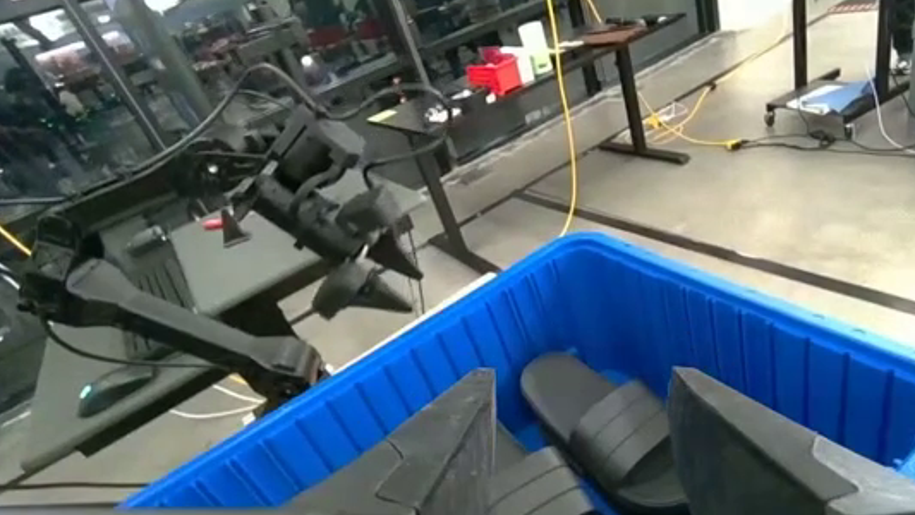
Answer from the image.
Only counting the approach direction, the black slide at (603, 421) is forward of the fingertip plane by thirty-six centimetres.
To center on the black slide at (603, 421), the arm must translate right.
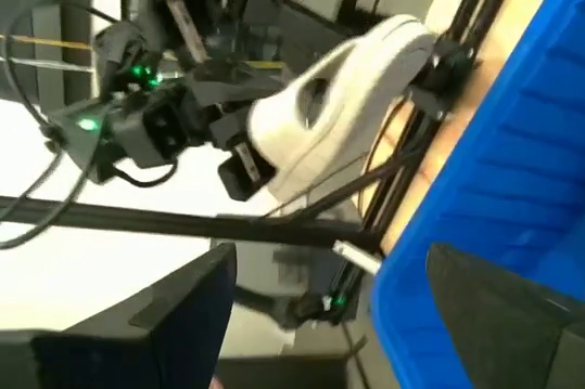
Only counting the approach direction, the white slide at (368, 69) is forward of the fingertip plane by fifteen centimetres.
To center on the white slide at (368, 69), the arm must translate right.
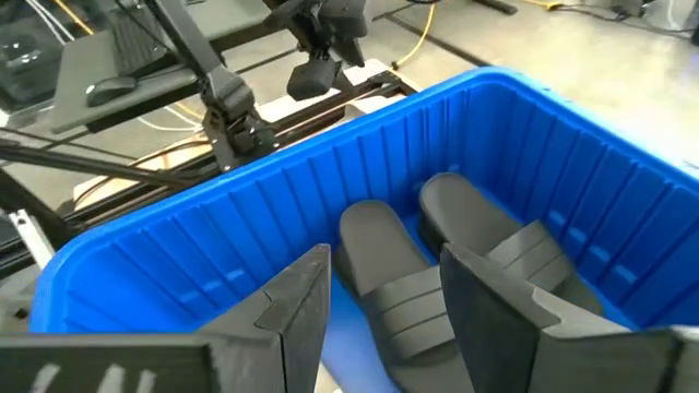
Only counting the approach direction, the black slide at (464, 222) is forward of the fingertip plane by thirty centimetres.
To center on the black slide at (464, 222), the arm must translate right.
